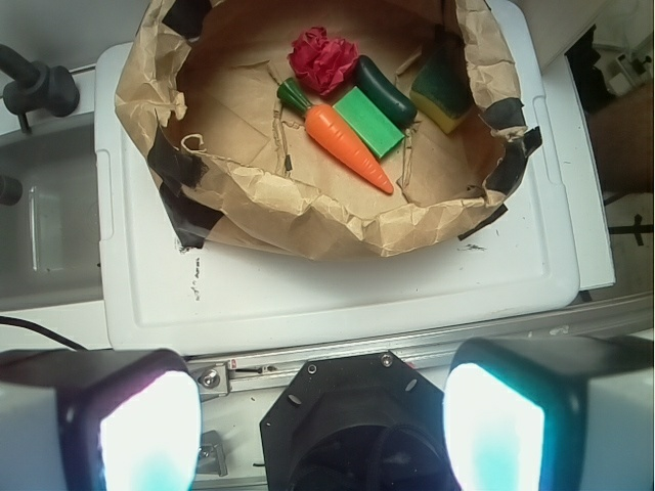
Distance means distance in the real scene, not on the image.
How much distance lies between pixel (322, 63) and pixel (347, 274), point to point? No need to be exact. Tell me briefly.
Answer:
Best guess: 7 inches.
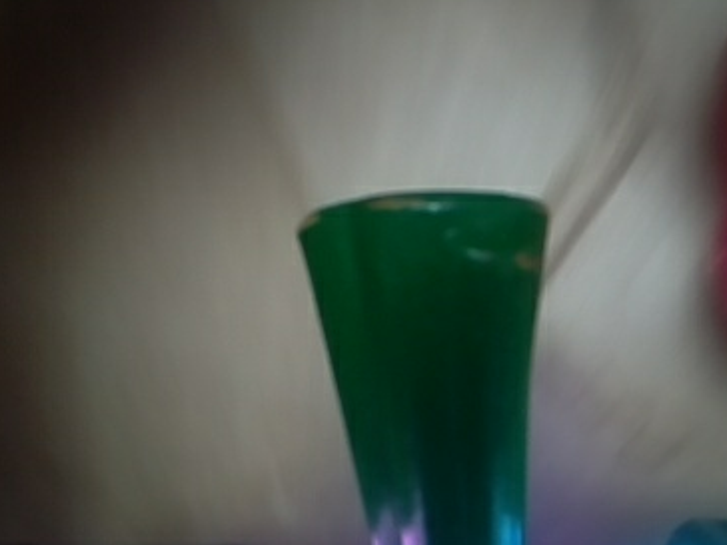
How much distance lies between pixel (564, 54) and pixel (76, 190), point to point? No need to be exact. Tell me briefly.
Answer:
Best guess: 3 inches.
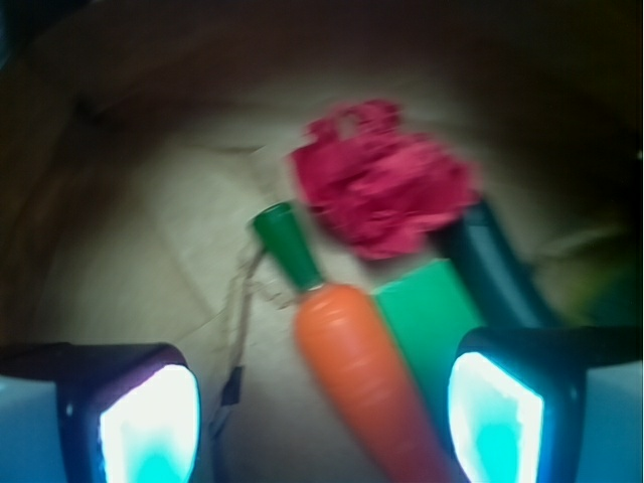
How much distance lies between pixel (553, 157) and pixel (514, 322), point to point? No need to be exact. Tell me briefly.
Answer:
Best guess: 3 inches.
